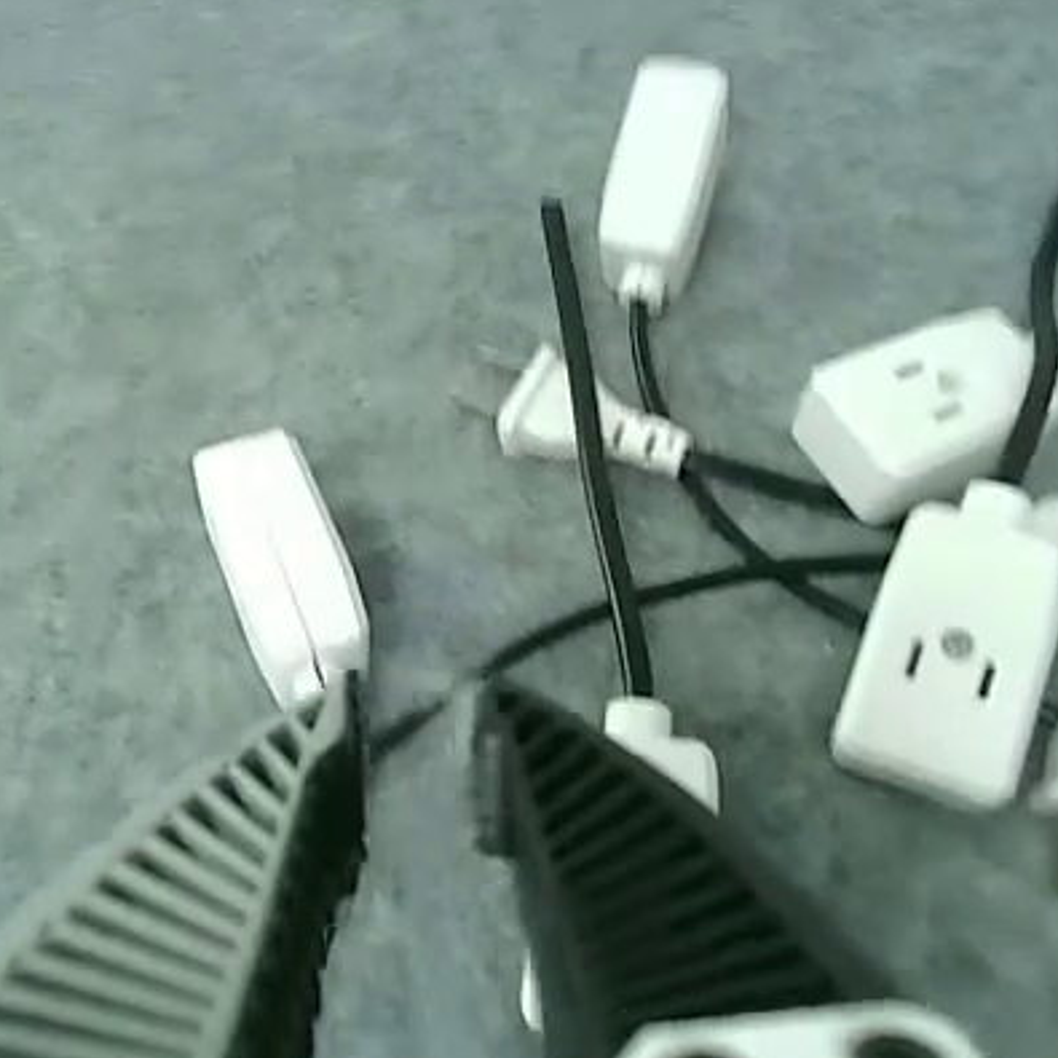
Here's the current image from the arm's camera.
[request] Treating the image as a 2D array with row 0 at the bottom, is the plug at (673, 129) in a lower-numbered row than the white outlet block at (906, 416)?
[reply] No.
[request] Is it true or false that the white outlet block at (906, 416) lies on the side of the plug opposite the left?
[reply] True.
[request] If crop_x is updated from the white outlet block at (906, 416)'s center x to the plug's center x, does the crop move toward the left or right?
[reply] Left.
